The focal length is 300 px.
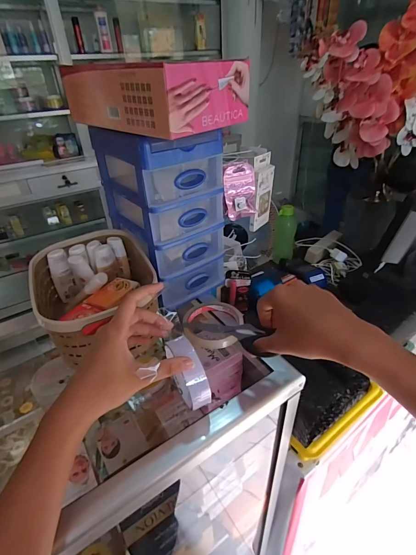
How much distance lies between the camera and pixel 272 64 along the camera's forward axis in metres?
2.269

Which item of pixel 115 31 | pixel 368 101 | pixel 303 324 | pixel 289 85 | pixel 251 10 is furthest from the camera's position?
pixel 289 85

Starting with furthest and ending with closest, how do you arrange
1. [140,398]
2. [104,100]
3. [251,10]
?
1. [251,10]
2. [140,398]
3. [104,100]

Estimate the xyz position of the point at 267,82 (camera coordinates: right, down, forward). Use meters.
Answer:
(0.459, -1.508, 2.347)

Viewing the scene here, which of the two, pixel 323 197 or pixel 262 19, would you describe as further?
pixel 323 197

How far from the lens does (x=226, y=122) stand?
0.371 meters

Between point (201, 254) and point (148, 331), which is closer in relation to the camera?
point (148, 331)

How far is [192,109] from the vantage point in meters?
0.324

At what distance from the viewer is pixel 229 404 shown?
0.366 meters

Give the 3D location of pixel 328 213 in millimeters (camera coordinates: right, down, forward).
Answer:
(934, -496, 2356)

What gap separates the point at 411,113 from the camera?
0.754m

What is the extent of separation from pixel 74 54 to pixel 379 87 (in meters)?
1.438

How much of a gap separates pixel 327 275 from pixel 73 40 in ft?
5.237

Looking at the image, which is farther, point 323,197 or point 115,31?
point 323,197

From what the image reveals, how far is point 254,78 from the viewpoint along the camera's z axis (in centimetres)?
203.1

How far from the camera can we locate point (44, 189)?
4.841ft

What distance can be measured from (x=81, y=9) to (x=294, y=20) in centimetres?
127.0

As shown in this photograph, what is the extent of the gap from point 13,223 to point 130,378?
154.7 centimetres

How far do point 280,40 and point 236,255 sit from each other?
2.234 meters

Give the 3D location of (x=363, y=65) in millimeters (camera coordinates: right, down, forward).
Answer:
(374, -508, 729)

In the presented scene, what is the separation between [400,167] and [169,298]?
815mm

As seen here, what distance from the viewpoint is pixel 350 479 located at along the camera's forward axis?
946 mm

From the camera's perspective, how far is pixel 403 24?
2.136ft
